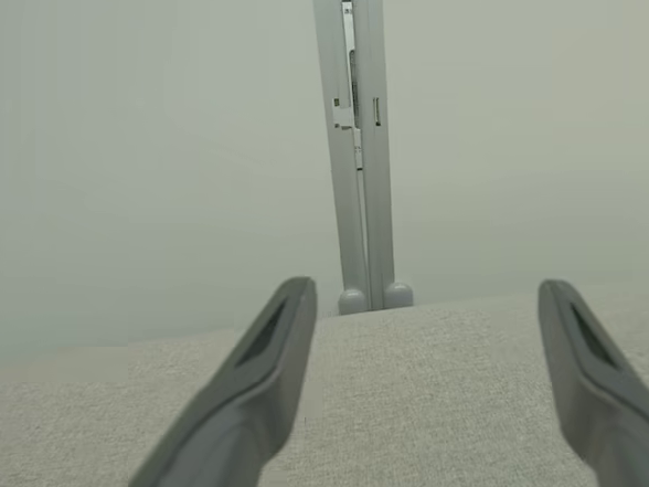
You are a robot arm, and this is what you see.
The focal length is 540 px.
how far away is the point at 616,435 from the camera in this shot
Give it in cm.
7.0 cm from the camera.
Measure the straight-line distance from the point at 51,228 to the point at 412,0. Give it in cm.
roughly 52.8 cm
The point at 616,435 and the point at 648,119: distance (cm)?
It comes to 80.3 cm.
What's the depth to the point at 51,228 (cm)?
About 72.8 cm.
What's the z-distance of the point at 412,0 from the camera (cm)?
It's 65.1 cm away.
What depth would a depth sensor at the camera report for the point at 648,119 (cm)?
The camera is 71.9 cm from the point at 648,119.
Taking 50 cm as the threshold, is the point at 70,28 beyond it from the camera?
Yes
